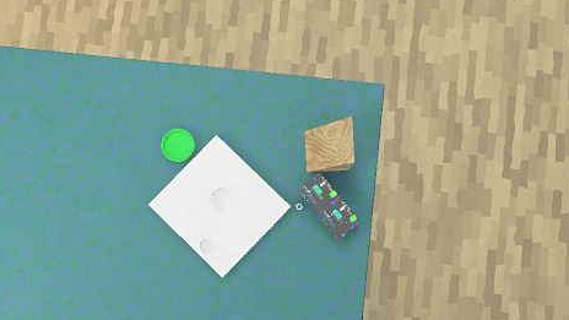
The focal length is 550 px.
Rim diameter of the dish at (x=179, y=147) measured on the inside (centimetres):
5.3
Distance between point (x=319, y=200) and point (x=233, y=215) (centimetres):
15.0
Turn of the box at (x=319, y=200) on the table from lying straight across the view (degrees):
51
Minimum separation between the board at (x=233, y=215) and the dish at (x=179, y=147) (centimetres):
0.8
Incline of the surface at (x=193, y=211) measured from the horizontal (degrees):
0
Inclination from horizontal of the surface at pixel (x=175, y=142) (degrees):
1
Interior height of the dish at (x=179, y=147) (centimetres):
0.7
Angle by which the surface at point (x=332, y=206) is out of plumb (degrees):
90
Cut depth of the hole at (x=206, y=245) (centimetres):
0.8
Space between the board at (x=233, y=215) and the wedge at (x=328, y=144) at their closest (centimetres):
6.3
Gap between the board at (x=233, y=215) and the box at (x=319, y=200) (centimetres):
2.8
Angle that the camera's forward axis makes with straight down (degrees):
8
